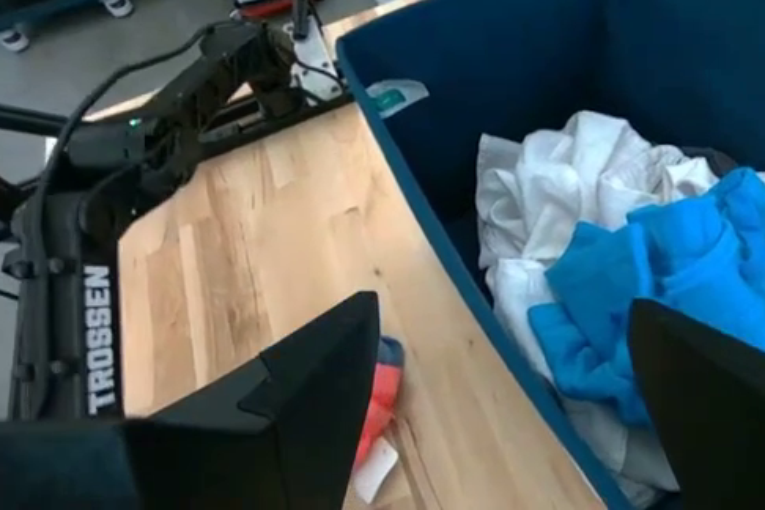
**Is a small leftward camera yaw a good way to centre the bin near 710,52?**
no

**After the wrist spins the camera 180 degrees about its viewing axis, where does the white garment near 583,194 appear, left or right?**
left

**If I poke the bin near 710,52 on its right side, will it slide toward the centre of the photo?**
yes

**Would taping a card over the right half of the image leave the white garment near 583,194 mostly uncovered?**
no

